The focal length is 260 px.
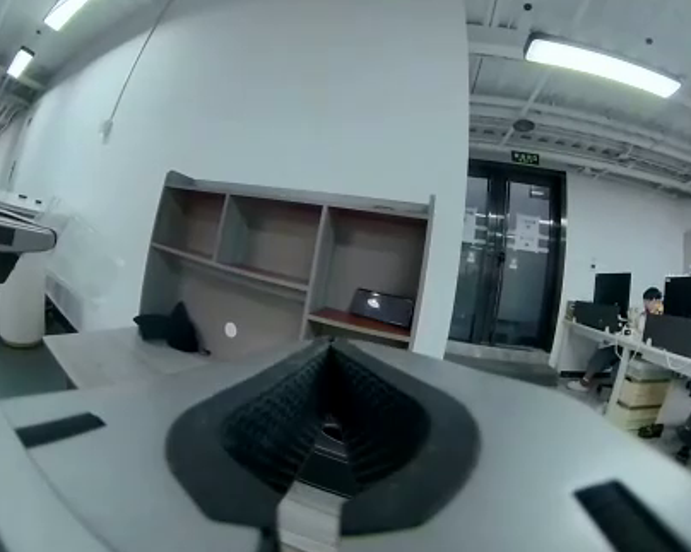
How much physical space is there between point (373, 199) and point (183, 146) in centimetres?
85.3

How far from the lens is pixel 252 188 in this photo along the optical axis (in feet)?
2.616

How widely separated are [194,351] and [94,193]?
1.174m

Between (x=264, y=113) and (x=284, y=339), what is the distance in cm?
79.2

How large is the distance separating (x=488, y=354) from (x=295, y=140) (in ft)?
11.348

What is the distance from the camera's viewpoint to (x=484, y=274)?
3234 mm

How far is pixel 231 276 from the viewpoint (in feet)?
2.703

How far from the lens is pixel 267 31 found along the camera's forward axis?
2.573 feet

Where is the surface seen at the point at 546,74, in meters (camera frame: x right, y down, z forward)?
(1.677, -1.513, 1.374)

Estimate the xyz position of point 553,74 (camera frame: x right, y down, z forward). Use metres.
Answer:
(1.866, -1.622, 1.454)

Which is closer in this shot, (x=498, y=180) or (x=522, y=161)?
(x=522, y=161)

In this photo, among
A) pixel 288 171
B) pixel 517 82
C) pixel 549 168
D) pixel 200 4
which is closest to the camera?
pixel 288 171

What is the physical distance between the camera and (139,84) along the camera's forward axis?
0.991 m

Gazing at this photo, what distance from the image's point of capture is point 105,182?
1036mm

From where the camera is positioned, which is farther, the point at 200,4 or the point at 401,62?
the point at 200,4

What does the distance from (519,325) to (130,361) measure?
3881 mm

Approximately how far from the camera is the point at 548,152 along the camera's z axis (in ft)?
8.084

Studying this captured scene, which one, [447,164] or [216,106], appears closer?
[447,164]

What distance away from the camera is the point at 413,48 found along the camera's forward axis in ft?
2.167

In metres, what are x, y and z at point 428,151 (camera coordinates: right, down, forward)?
(0.248, -0.355, 0.675)

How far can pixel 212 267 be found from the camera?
0.840 metres

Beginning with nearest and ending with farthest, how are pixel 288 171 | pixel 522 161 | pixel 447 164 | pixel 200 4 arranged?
pixel 447 164, pixel 288 171, pixel 200 4, pixel 522 161

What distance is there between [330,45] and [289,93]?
0.258 meters
